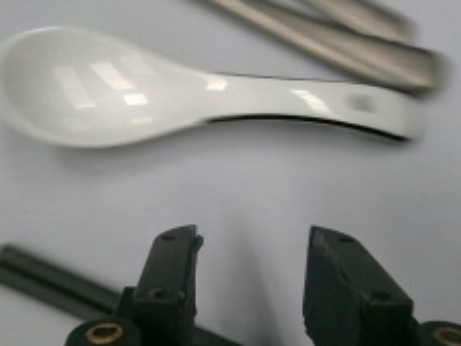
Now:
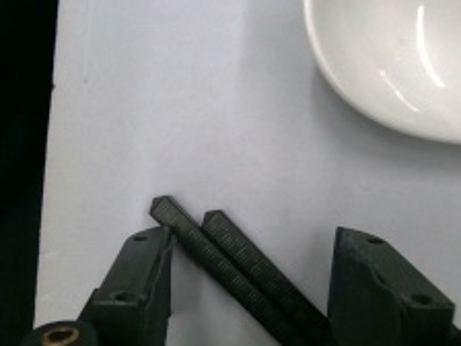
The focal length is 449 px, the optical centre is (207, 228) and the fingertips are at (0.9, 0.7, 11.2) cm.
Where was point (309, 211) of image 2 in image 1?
[81, 225]
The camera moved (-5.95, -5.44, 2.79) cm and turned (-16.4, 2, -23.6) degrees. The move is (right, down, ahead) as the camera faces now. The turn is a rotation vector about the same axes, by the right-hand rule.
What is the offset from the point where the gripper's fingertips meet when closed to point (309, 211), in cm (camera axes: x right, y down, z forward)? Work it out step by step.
In image 1: (81, 225)
Lens distortion: small
Corrected for the turn = (81, 225) rotated by (16.4, -2, 23.6) degrees = (96, 37)
Disparity in x = 96 - 309 = -213 px
Pixels from centre = 96 - 207 = -111 px
Depth = (focal length * move right - pixels from centre * move ahead) / disparity = (449 * (-5.95) - (-111) * 2.79) / (-213) = (-2671.55 - (-309.69)) / (-213) = -2361.86 / (-213) = 11.1 cm
Right of the camera = (x - centre x) * depth / focal length = (309 - 207) * 11.1 / 449 = 2.5 cm
Down from the camera = (y - centre y) * depth / focal length = (211 - 228) * 11.1 / 449 = -0.4 cm
Offset = (right, down, depth) - fingertips = (2.5, -0.4, 11.1) - (0.9, 0.7, 11.2) = (1.6, -1.1, -0.1) cm
Is that point where the fingertips would close? maybe
